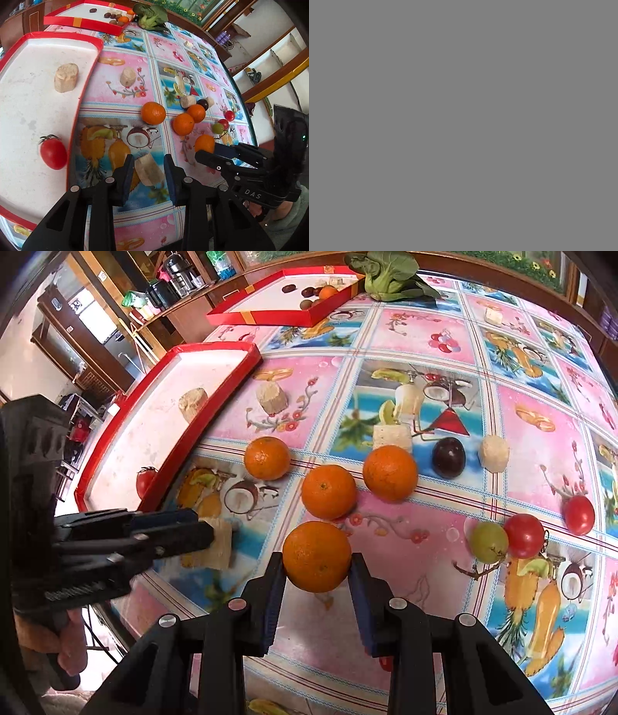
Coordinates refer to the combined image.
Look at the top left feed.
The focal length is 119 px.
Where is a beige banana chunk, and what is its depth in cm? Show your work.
Location: (149, 170)
Opposite edges: (138, 177), (159, 166)
Size in pixels = √((159 - 138)² + (177 - 166)²) = 24 px
Physical size ≈ 3.0 cm
Depth = focal length · physical size / size in pixels = 119 · 3.0 / 24 = 14.9 cm
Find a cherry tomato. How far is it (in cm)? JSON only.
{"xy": [53, 153], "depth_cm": 8.7}
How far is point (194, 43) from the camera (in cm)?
44.1
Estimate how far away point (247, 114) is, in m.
0.425
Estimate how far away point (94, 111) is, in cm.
15.1
